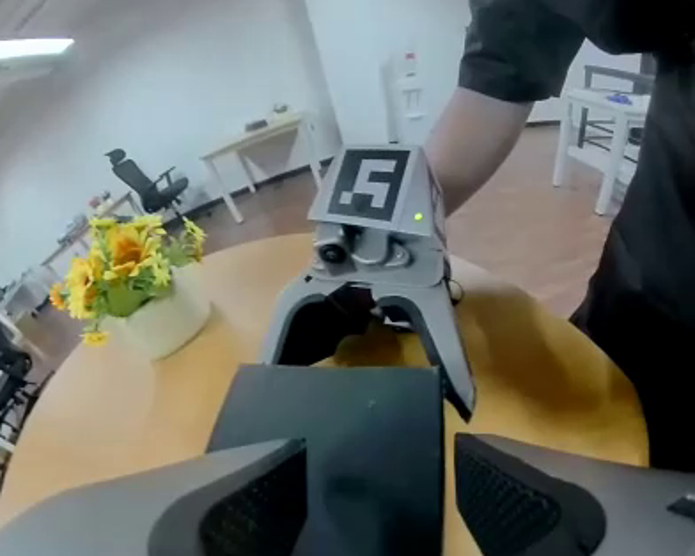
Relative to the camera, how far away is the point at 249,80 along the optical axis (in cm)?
258.8

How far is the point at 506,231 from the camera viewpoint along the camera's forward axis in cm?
158.3

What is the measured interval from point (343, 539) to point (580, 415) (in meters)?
0.192

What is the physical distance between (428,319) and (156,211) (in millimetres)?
3591

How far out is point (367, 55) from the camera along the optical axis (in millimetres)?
2388

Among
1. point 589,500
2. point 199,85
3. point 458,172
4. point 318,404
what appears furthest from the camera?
point 199,85

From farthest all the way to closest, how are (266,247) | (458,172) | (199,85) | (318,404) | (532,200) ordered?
(199,85), (532,200), (266,247), (458,172), (318,404)

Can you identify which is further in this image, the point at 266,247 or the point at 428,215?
the point at 266,247

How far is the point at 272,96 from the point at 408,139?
1.623 meters

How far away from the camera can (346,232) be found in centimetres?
18.1

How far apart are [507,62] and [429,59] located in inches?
125.69

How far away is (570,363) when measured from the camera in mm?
175

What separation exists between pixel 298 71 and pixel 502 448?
11.604ft

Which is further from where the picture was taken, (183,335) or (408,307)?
(183,335)

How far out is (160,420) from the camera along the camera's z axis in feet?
0.868

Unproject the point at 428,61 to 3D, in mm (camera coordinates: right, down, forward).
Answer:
(801, -2398, 2432)

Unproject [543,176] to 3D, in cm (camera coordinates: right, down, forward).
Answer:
(173.7, -96.9, 199.0)

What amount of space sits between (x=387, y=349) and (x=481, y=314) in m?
0.100

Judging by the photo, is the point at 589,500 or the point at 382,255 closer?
the point at 589,500

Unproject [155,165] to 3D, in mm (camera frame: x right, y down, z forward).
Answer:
(-2351, -1384, 2869)

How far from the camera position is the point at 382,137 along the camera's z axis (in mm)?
2913

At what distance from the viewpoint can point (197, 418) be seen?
255 millimetres

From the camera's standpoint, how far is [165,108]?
2546 mm
